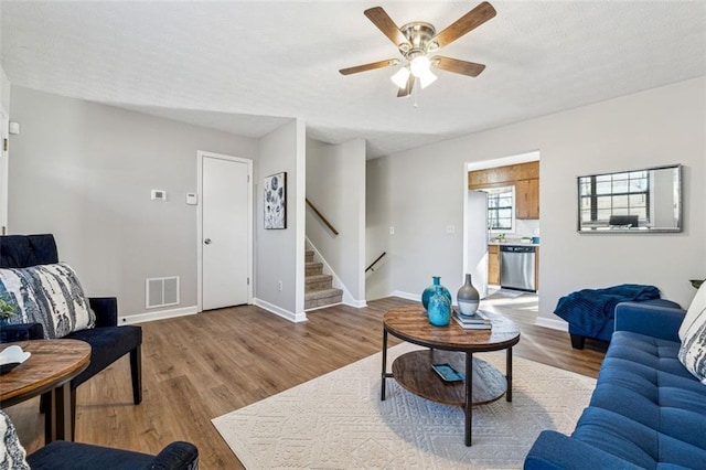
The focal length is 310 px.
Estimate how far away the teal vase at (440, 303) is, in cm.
185.5
